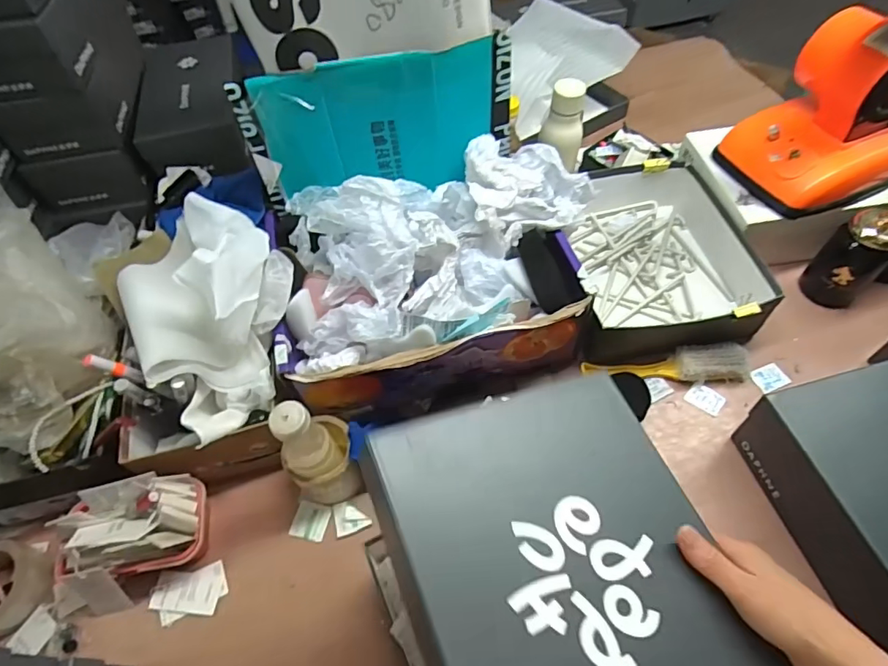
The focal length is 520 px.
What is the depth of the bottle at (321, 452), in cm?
62.1
